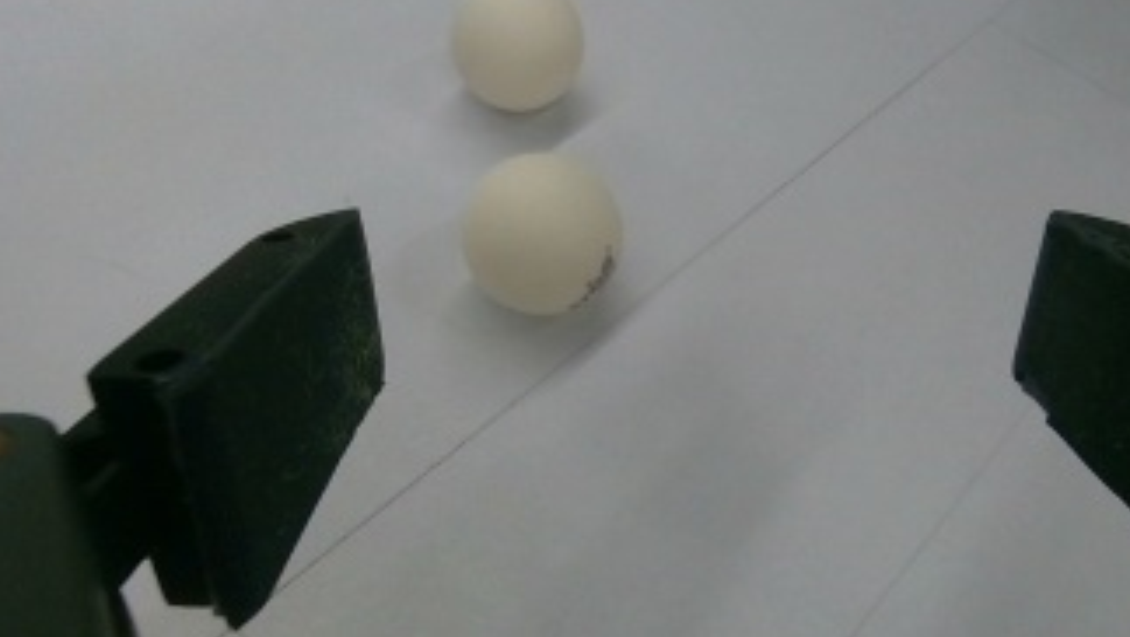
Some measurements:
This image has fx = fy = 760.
Please check if the white ball near [544, 232]'s width goes beyond 2 cm. Answer yes or no. -> yes
